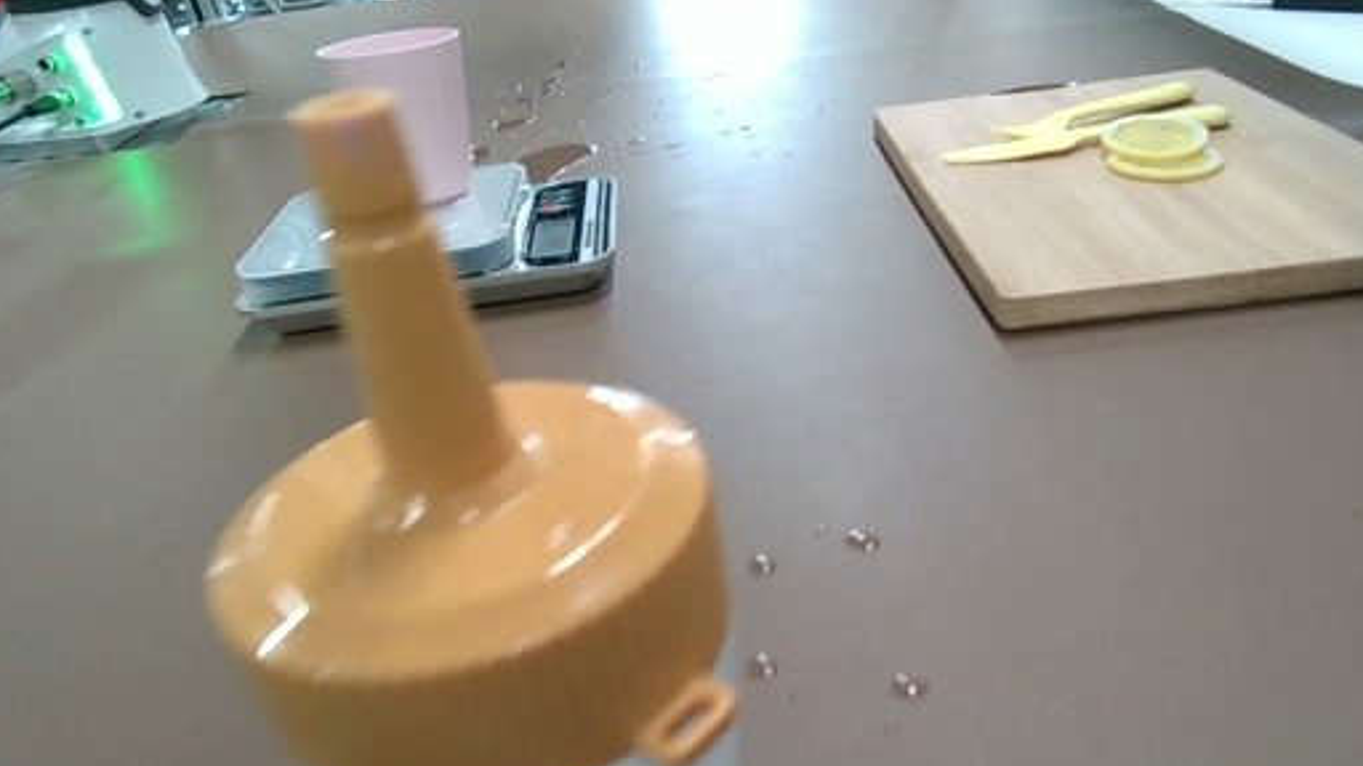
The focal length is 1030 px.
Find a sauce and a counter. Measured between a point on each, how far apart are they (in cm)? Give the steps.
Sauce: at (515, 743), depth ≈ 9.3 cm
Counter: at (1247, 583), depth ≈ 31.3 cm
Gap in the image plane ≈ 17.9 cm
Depth gap = 31.3 - 9.3 = 22.0 cm
Total distance = √(gap in the image plane² + depth gap²) = √(17.9² + 22.0²) = 28.4 cm
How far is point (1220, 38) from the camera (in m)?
0.84
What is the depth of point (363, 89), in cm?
53.5
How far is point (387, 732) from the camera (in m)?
0.09
